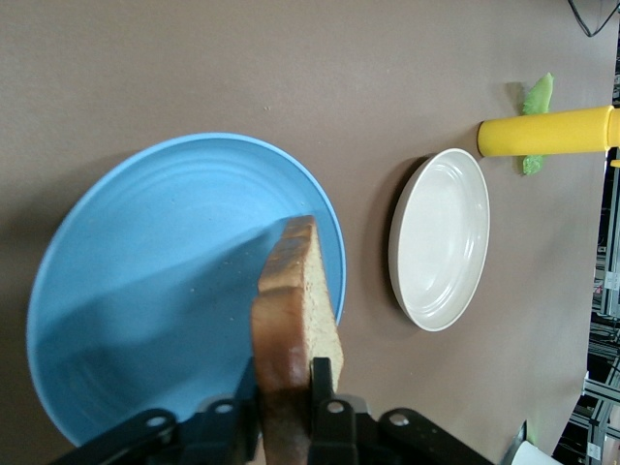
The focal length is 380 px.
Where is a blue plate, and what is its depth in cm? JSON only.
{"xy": [145, 290], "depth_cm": 20.9}
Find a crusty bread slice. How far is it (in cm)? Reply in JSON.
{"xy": [294, 324], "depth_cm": 13.0}
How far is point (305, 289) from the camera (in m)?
0.148
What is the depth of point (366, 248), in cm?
34.8
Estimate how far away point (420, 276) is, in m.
0.410
